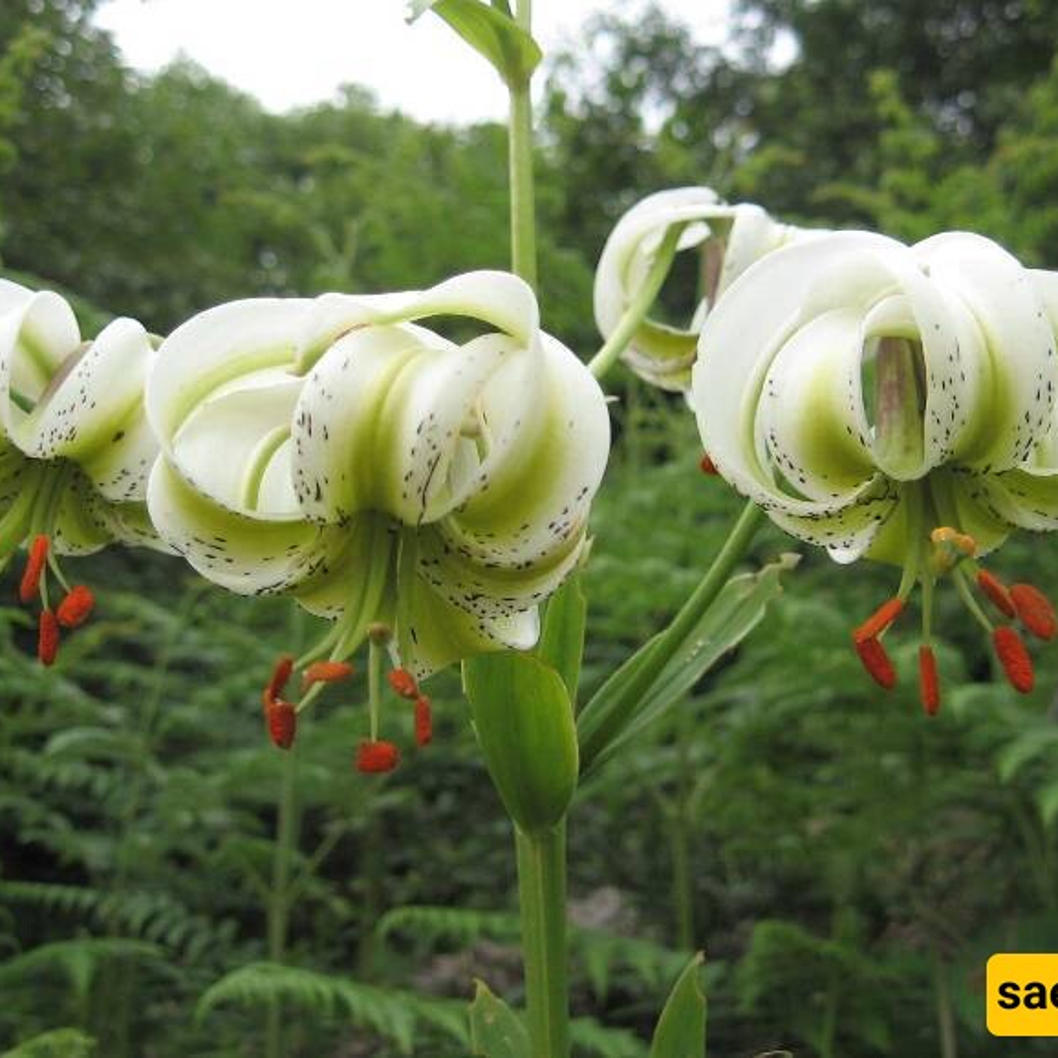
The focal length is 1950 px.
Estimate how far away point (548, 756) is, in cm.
31.8
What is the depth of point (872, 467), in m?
0.294
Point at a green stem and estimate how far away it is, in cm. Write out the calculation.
Pixel: (669, 639)
Edge pixels: (581, 771), (760, 507)
Size in the image = √((760 - 581)² + (771 - 507)²) = 319 px
True size ≈ 5.5 cm
Distance from the camera = focal length · true size / size in the image = 1950 · 5.5 / 319 = 33.6 cm
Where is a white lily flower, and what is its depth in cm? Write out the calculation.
Pixel: (379, 467)
Edge pixels: (156, 431), (588, 500)
Size in the image = √((588 - 156)² + (500 - 431)²) = 437 px
True size ≈ 6.3 cm
Distance from the camera = focal length · true size / size in the image = 1950 · 6.3 / 437 = 28.1 cm
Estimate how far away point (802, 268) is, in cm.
28.9
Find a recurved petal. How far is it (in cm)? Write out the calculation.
Pixel: (755, 354)
Edge pixels: (725, 478), (802, 244)
Size in the image = √((802 - 725)² + (478 - 244)²) = 246 px
True size ≈ 3.6 cm
Distance from the camera = focal length · true size / size in the image = 1950 · 3.6 / 246 = 28.5 cm
